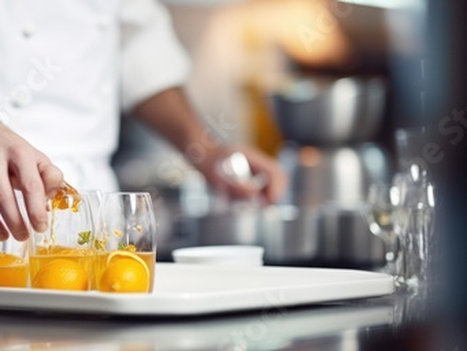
the glass filled with orange juice at (125, 243) aperture needed ... 0.06 m.
the stainless steel pot at (330, 109) actual length ... 0.22 m.
dist the stainless steel pot at (330, 109) to the small white bowl at (221, 255) ... 1.52 m.
